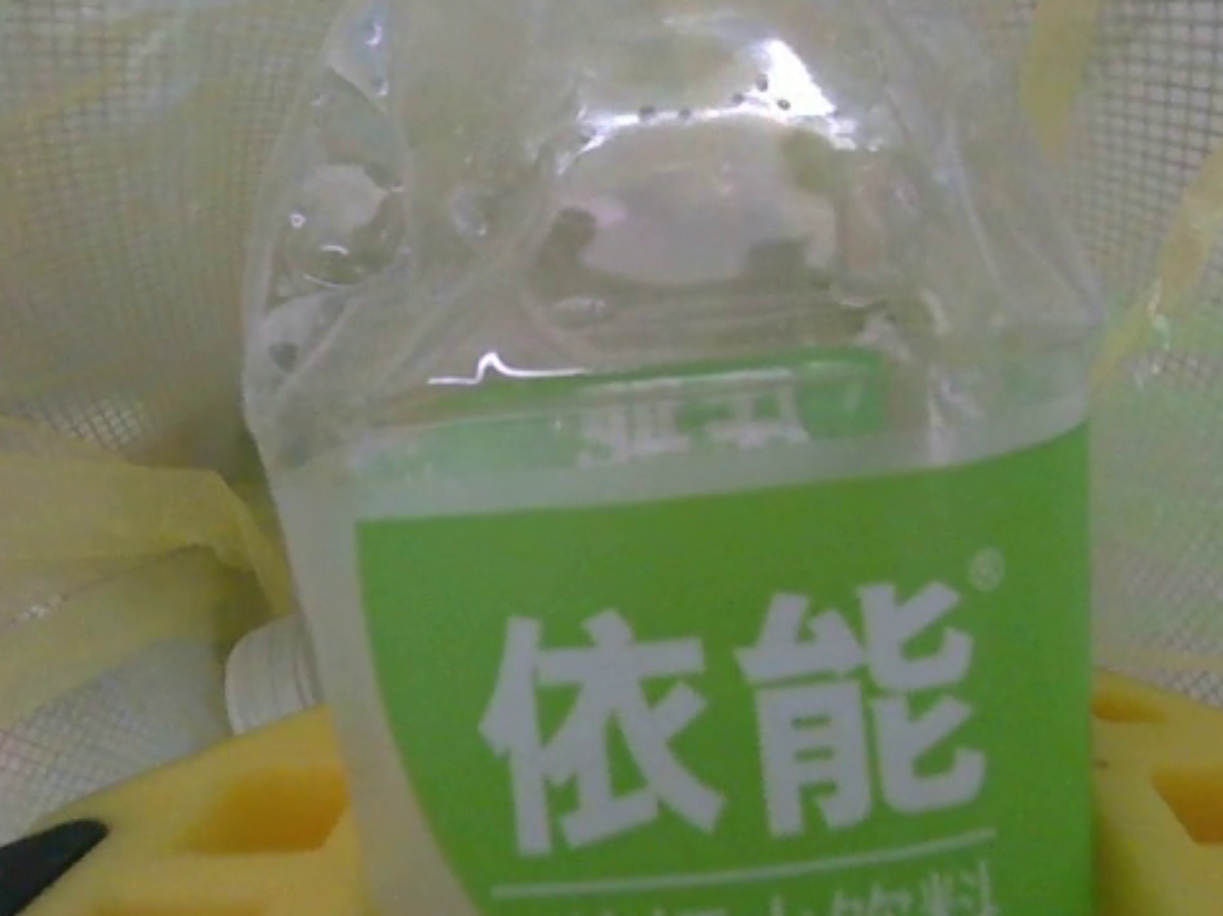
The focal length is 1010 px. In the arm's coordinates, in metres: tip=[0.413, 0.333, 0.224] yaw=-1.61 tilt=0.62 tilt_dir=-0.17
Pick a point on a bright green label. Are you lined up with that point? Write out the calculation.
Bright green label: at (722, 566)
Where the gripper would land if it went straight down: (764, 712)
Gap right in the image ≈ -0.007 m
Gap up in the image ≈ 0.017 m
Image right, in the arm's axes = (cos(yaw), sin(yaw)) = (cos(-1.61), sin(-1.61)) = (-0.039, -0.999)
Image up, in the arm's axes = (-sin(yaw), cos(yaw)) = (0.999, -0.039)
Move = gap right × image right + gap up × image up = -0.007 × (-0.039, -0.999) + 0.017 × (0.999, -0.039) = (0.017, 0.006) m
Target = tip + move = (0.413, 0.333) + (0.017, 0.006) = (0.430, 0.339) m
Distance to move = √(0.017² + 0.006²) = 0.018 m
Lined up (within 0.02 m)? 0.018 < 0.02, so yes
